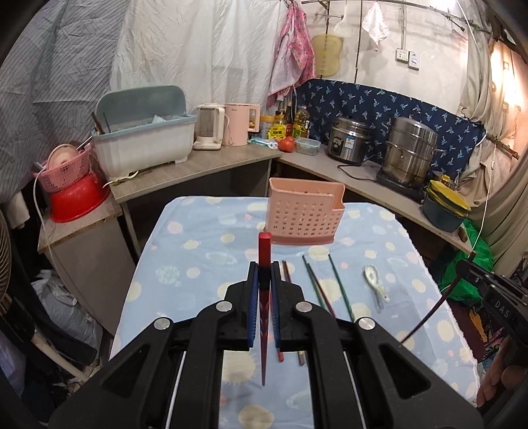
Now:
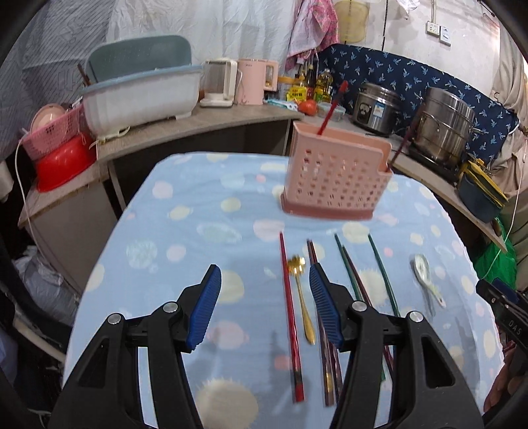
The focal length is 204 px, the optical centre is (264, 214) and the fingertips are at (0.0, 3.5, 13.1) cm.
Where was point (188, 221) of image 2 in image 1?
[198, 250]
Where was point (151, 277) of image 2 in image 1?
[177, 289]
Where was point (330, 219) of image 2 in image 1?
[299, 245]
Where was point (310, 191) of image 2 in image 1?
[283, 227]
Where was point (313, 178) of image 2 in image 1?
[285, 218]
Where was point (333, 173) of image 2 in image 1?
[298, 214]
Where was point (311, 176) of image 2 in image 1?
[283, 217]
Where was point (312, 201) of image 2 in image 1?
[285, 233]
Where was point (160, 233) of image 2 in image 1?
[179, 259]
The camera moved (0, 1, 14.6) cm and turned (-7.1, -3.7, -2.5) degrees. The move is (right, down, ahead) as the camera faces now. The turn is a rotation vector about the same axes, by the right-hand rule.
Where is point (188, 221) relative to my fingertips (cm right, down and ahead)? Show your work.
Match in image 1: (198, 250)
Lens distortion: small
Corrected for the turn = (198, 250) rotated by (7.1, 3.7, 2.5) degrees = (212, 221)
Disparity in x = 212 - 188 = 24 px
Pixels from centre = 212 - 264 = -52 px
Depth = (focal length * move right - pixels from centre * move ahead) / disparity = (204 * 0 - (-52) * 14.6) / 24 = (0 - (-759.2)) / 24 = 759.2 / 24 = 31.6 cm
Right of the camera ≈ -12.3 cm
Down from the camera ≈ 1.3 cm
Offset = (right, down, depth) - fingertips = (-12.3, 1.3, 31.6) - (0.0, 3.5, 13.1) = (-12.3, -2.2, 18.5) cm
Is that point where the fingertips would close? no
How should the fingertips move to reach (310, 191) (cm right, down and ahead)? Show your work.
Match in image 1: (283, 227)
Lens distortion: small
Corrected for the turn = (283, 227) rotated by (7.1, 3.7, 2.5) degrees = (296, 203)
Disparity in x = 296 - 310 = -14 px
Pixels from centre = 296 - 264 = 32 px
Depth = (focal length * move right - pixels from centre * move ahead) / disparity = (204 * 0 - 32 * 14.6) / (-14) = (0 - 467.2) / (-14) = -467.2 / (-14) = 33.4 cm
Right of the camera ≈ 7.8 cm
Down from the camera ≈ -3.8 cm
Offset = (right, down, depth) - fingertips = (7.8, -3.8, 33.4) - (0.0, 3.5, 13.1) = (7.8, -7.3, 20.3) cm
Is that point where the fingertips would close? no
